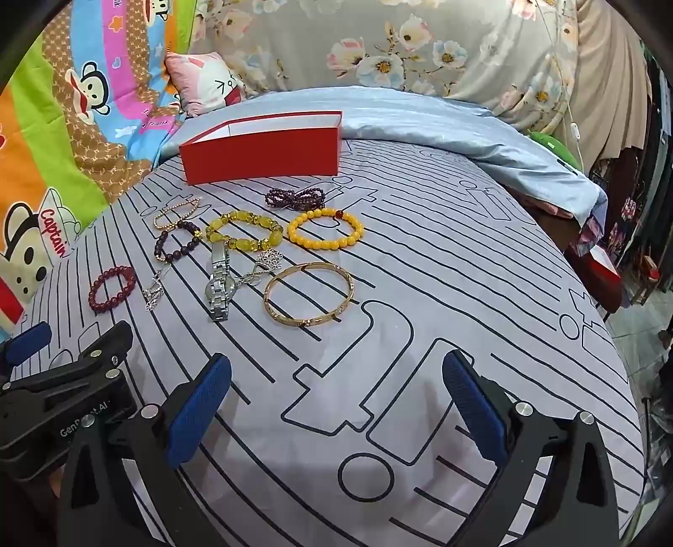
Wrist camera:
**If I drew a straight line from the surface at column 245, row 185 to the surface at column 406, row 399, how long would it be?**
approximately 30.3 centimetres

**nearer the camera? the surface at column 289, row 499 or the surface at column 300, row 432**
the surface at column 289, row 499

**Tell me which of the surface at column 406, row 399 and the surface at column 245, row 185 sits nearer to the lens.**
the surface at column 406, row 399

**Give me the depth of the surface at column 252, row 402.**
approximately 12.0 centimetres

